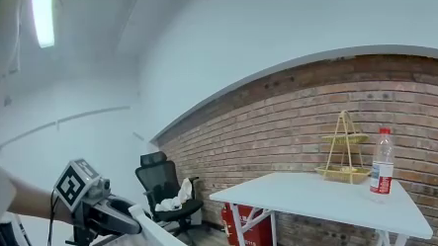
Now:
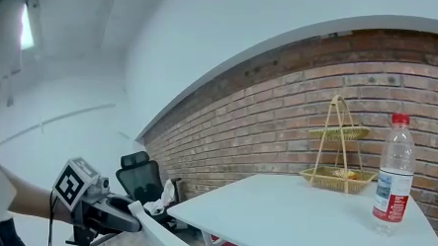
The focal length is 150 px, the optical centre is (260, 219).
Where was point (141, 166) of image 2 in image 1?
[159, 165]
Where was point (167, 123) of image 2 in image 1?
[185, 126]
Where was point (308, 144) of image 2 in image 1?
[319, 147]
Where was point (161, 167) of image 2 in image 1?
[177, 167]
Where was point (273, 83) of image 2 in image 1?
[290, 96]
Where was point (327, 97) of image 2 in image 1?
[335, 109]
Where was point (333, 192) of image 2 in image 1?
[341, 183]
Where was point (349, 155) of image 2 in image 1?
[352, 156]
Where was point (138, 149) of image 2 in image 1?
[155, 150]
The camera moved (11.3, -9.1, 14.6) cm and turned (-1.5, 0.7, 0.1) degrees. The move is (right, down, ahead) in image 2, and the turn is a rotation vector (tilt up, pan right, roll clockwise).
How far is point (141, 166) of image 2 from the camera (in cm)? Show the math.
Same point in image 1: (159, 165)
Lens distortion: too large to triangulate
Depth: about 146.2 cm
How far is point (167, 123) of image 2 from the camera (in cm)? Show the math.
Same point in image 1: (185, 126)
Lens distortion: too large to triangulate
Depth: about 133.8 cm
